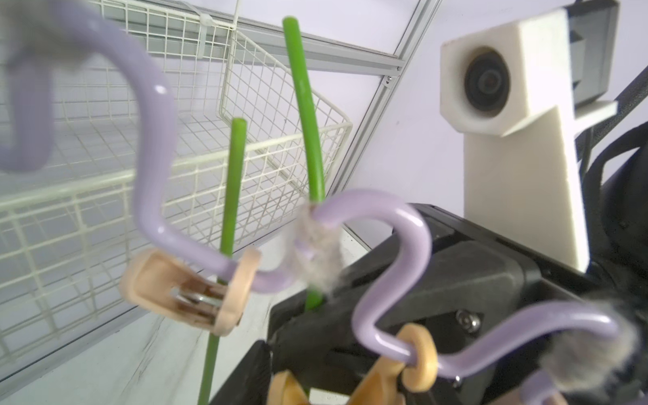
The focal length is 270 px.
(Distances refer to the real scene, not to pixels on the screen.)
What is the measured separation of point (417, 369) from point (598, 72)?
105 mm

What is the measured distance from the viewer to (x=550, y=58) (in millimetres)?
74

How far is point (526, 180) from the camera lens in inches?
3.79

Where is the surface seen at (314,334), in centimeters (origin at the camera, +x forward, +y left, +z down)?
(8.3, 0.3, 3.8)

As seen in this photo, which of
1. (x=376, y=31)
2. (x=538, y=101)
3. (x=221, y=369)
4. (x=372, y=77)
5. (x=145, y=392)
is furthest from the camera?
(x=372, y=77)

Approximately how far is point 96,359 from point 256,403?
16.64 inches

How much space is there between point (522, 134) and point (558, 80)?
0.061 ft

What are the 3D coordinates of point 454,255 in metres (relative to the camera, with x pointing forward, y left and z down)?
(0.094, -0.046, 0.018)

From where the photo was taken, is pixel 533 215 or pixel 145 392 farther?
pixel 145 392

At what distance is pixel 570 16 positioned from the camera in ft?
0.24

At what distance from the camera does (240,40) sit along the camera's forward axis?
0.26 m

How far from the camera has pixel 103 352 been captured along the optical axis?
1.243ft

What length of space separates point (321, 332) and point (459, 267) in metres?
0.05

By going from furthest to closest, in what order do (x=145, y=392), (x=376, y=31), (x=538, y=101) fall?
(x=376, y=31), (x=145, y=392), (x=538, y=101)

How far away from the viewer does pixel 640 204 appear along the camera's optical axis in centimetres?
11.4

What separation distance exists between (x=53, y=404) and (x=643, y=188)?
551mm

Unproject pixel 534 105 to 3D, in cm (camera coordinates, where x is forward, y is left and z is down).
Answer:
(7.7, -6.2, -2.7)

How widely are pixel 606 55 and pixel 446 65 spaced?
49 mm

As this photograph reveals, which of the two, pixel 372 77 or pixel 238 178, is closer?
pixel 238 178

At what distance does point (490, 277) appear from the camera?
0.08 m

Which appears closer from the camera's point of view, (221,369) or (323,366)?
(323,366)

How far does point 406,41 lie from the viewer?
1.828 feet

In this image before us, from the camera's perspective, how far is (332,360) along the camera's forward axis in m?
0.09
